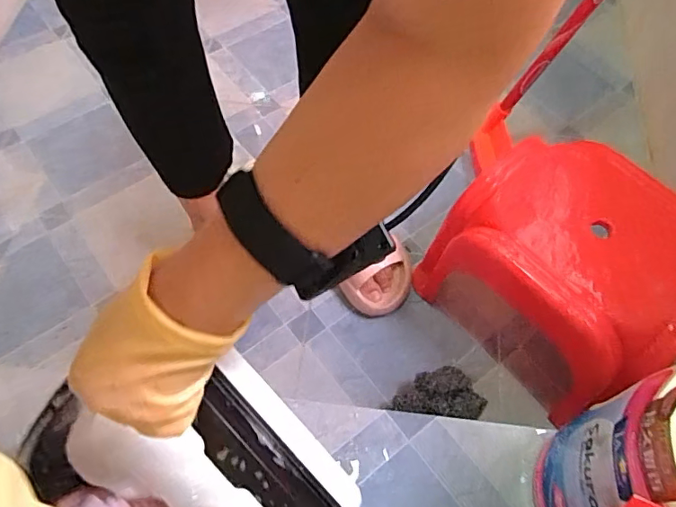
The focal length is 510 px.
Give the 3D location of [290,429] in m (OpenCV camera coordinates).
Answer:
(-0.036, 0.138, 0.393)

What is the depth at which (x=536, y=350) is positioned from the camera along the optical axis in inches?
28.23

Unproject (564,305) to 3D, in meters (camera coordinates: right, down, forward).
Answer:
(0.268, 0.062, 0.575)

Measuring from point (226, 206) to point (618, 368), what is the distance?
52.5 cm

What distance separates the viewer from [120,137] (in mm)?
976

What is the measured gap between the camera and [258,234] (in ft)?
0.836

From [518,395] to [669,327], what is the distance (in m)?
0.233

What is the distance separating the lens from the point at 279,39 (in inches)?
43.32

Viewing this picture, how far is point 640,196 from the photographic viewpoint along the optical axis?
639 mm

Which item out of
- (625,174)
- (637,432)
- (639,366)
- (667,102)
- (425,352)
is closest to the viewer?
(637,432)

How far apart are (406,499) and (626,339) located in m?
0.319

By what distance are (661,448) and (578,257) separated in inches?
13.67

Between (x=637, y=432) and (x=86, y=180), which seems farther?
(x=86, y=180)

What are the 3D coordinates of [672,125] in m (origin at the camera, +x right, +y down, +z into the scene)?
(0.611, -0.232, 0.886)

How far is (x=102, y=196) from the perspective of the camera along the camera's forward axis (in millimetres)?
923

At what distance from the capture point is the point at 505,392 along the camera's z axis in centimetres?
71.8

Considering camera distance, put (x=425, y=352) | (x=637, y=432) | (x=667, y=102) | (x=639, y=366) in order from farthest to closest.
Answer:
(x=667, y=102) → (x=425, y=352) → (x=639, y=366) → (x=637, y=432)

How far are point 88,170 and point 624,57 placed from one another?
109.0 centimetres

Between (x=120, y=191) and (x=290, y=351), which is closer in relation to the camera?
(x=290, y=351)

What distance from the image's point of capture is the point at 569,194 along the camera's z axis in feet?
2.134

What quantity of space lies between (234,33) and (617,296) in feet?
3.020

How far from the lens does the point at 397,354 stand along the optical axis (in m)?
0.750
